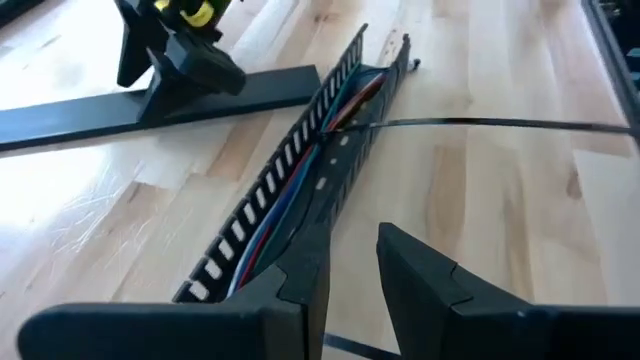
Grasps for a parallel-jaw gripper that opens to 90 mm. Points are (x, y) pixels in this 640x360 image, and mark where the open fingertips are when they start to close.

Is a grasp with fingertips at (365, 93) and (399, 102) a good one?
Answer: Yes

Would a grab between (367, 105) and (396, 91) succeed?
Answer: No

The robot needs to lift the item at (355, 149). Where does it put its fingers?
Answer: [[357, 108], [391, 120]]

